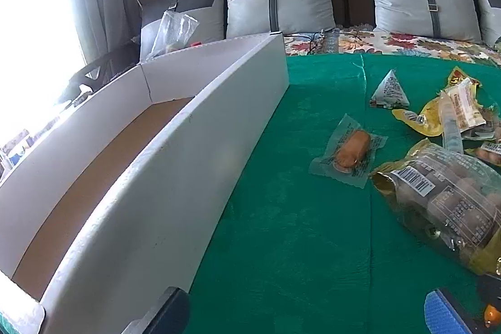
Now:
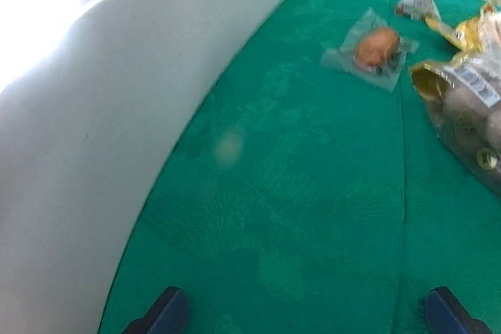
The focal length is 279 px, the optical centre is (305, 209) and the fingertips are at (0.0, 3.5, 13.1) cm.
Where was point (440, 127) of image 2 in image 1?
[398, 212]
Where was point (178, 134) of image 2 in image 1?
[210, 236]
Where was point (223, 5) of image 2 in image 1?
[231, 130]
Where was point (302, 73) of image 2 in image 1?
[295, 181]
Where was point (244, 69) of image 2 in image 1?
[252, 180]
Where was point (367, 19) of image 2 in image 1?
[344, 124]
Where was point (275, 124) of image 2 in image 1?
[279, 226]
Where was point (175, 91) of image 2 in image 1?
[205, 202]
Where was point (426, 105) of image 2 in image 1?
[385, 198]
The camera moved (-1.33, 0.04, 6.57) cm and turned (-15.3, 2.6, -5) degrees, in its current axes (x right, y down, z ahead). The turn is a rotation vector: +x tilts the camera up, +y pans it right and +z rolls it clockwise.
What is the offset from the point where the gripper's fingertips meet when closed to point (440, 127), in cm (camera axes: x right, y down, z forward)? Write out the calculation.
Same point in image 1: (398, 212)
Lens distortion: too large to triangulate
Depth by eye ≈ 14.7 cm
Right of the camera ≈ 8.0 cm
Down from the camera ≈ -4.9 cm
Offset = (right, down, depth) - fingertips = (8.0, -4.9, 14.7) - (0.0, 3.5, 13.1) = (8.0, -8.4, 1.6) cm
Between the fingers? no
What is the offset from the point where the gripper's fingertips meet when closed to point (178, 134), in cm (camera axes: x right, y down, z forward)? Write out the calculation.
Same point in image 1: (210, 236)
Lens distortion: too large to triangulate
Depth by eye ≈ 15.2 cm
Right of the camera ≈ -7.7 cm
Down from the camera ≈ -4.5 cm
Offset = (right, down, depth) - fingertips = (-7.7, -4.5, 15.2) - (0.0, 3.5, 13.1) = (-7.7, -8.0, 2.1) cm
Between the fingers? no
